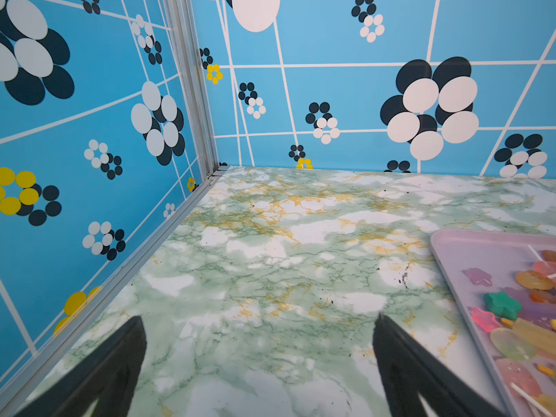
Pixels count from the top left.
Please report the distance between the lens and the lilac tray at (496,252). Report lengths in mm. The depth is 273 millimetres.
What lateral correction lines the TCP up with the lilac tray (mm)? It comes to 284 millimetres to the right.
